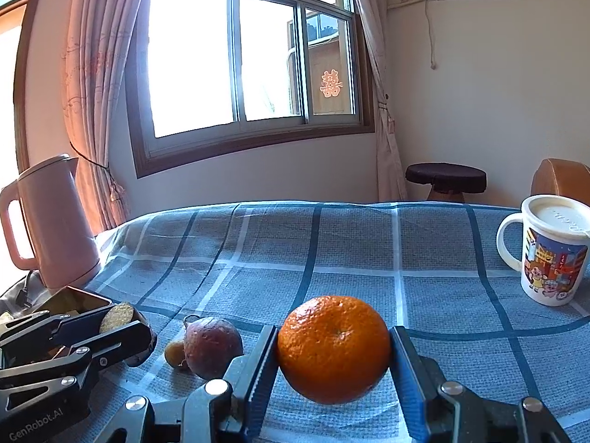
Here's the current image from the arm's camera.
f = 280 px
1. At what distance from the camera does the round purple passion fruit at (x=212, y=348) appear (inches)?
Close to 7.0 inches.
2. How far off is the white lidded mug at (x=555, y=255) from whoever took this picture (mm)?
The white lidded mug at (x=555, y=255) sits about 209 millimetres away.
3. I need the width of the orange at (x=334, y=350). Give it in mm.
Looks like 44 millimetres.
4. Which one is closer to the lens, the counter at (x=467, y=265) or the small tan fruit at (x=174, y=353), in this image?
The small tan fruit, I think.
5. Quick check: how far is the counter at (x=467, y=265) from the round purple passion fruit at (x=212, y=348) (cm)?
Best guess: 28.5 centimetres.
